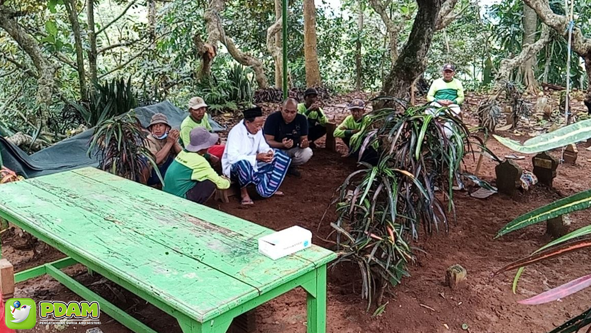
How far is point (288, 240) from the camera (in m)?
1.827
